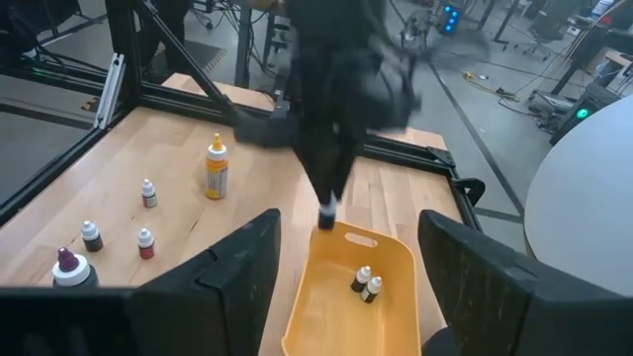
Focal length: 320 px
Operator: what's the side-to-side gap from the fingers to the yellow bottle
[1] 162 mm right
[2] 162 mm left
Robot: 2
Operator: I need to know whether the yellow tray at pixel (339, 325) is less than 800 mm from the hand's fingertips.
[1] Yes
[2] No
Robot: 1
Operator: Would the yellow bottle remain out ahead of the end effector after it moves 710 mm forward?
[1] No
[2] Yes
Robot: 1
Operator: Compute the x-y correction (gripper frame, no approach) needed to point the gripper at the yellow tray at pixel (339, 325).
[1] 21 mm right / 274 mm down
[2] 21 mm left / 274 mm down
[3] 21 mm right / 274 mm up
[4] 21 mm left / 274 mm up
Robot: 1
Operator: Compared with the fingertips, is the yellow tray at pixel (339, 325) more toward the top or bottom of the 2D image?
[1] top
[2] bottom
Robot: 2
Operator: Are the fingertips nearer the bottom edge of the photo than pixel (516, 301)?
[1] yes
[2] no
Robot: 2
